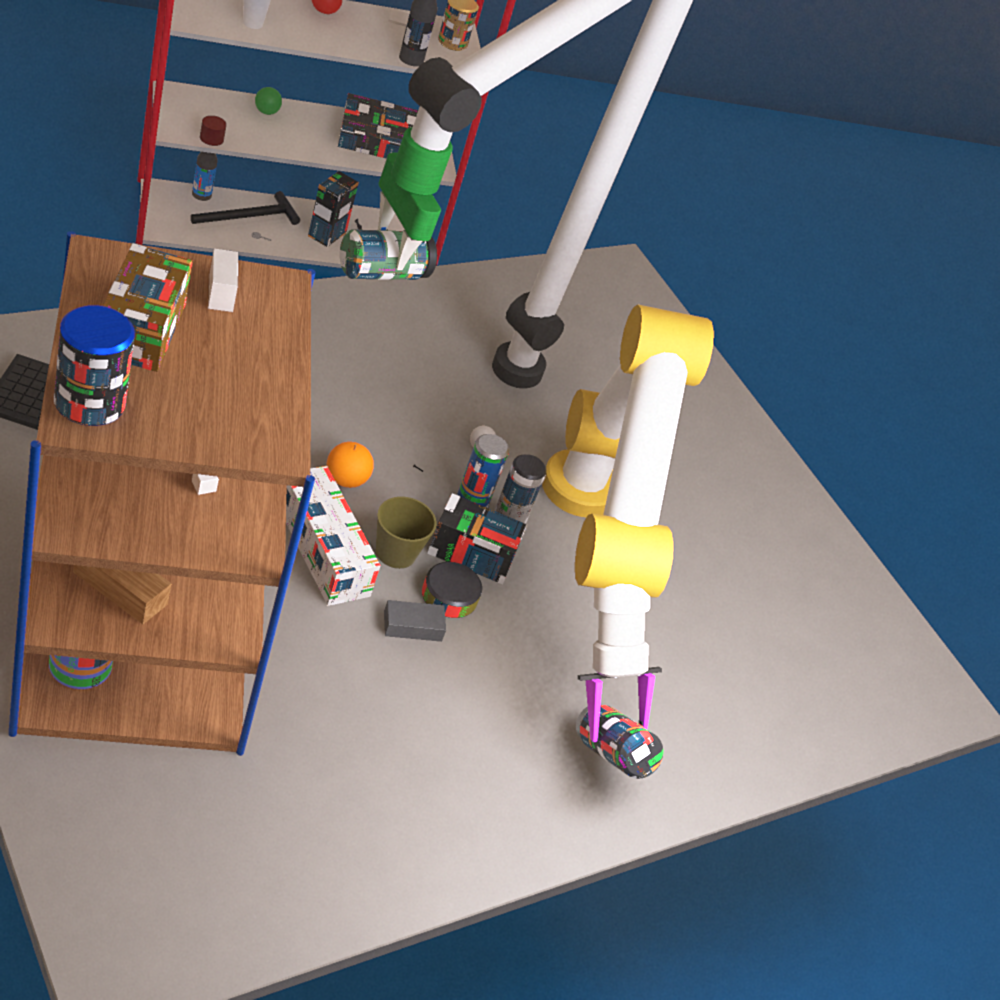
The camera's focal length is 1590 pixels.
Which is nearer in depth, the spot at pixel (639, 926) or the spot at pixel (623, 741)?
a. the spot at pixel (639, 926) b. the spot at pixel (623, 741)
b

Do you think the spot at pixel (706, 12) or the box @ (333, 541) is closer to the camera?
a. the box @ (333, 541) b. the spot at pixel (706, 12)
a

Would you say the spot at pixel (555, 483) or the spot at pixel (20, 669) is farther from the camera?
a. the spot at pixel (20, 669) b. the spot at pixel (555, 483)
b

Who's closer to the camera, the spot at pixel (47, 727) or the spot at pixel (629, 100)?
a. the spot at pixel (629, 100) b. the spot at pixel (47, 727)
b

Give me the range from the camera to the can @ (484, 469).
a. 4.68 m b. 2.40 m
b

